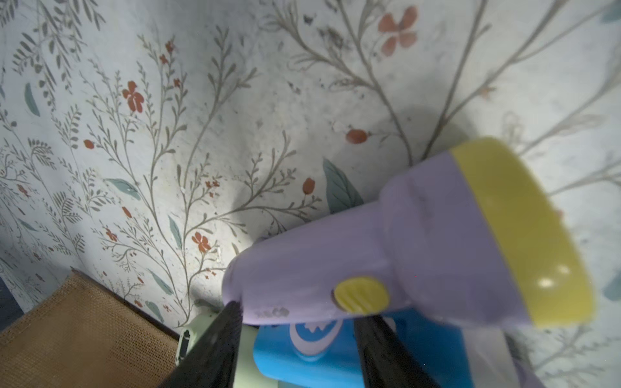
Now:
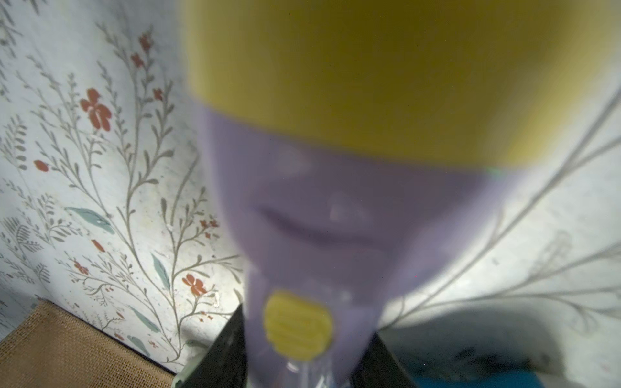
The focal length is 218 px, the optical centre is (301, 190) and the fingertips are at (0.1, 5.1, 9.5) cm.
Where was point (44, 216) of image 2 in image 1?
[86, 188]
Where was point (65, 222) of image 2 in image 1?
[102, 192]
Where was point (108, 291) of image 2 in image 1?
[132, 256]
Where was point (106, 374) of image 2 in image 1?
[123, 339]
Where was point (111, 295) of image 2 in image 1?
[134, 259]
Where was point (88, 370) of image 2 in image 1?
[109, 334]
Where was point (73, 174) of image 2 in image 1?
[112, 149]
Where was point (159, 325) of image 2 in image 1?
[172, 286]
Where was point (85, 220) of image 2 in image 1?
[118, 189]
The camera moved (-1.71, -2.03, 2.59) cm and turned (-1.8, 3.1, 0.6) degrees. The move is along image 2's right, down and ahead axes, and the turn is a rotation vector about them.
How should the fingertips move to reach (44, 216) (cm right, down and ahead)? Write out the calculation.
Same point in image 1: (86, 188)
Lens distortion: small
Without the rotation = (86, 188) rotated by (1.8, -3.1, -0.6) degrees = (61, 183)
Parallax in y = 183 - 216 = -33 px
Pixels from centre = 183 - 190 = -7 px
Depth = (focal length * move down - pixels from centre * move ahead) / parallax = (218 * (-2.03) - (-7) * 2.59) / (-33) = (-442.54 - (-18.13)) / (-33) = -424.41 / (-33) = 12.9 cm
Right of the camera = (x - centre x) * depth / focal length = (44 - 301) * 12.9 / 218 = -15.2 cm
Down from the camera = (y - centre y) * depth / focal length = (216 - 190) * 12.9 / 218 = 1.5 cm
Offset = (right, down, depth) - fingertips = (-15.2, 1.5, 12.9) - (0.1, 5.1, 9.5) = (-15.3, -3.6, 3.4) cm
Is that point where the fingertips would close? no
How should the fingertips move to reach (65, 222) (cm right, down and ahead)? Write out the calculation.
Same point in image 1: (102, 192)
Lens distortion: small
Without the rotation = (102, 192) rotated by (1.8, -3.1, -0.6) degrees = (79, 187)
Parallax in y = 187 - 222 = -35 px
Pixels from centre = 187 - 190 = -3 px
Depth = (focal length * move down - pixels from centre * move ahead) / parallax = (218 * (-2.03) - (-3) * 2.59) / (-35) = (-442.54 - (-7.77)) / (-35) = -434.77 / (-35) = 12.4 cm
Right of the camera = (x - centre x) * depth / focal length = (65 - 301) * 12.4 / 218 = -13.4 cm
Down from the camera = (y - centre y) * depth / focal length = (222 - 190) * 12.4 / 218 = 1.8 cm
Offset = (right, down, depth) - fingertips = (-13.4, 1.8, 12.4) - (0.1, 5.1, 9.5) = (-13.5, -3.3, 2.9) cm
Is that point where the fingertips would close? no
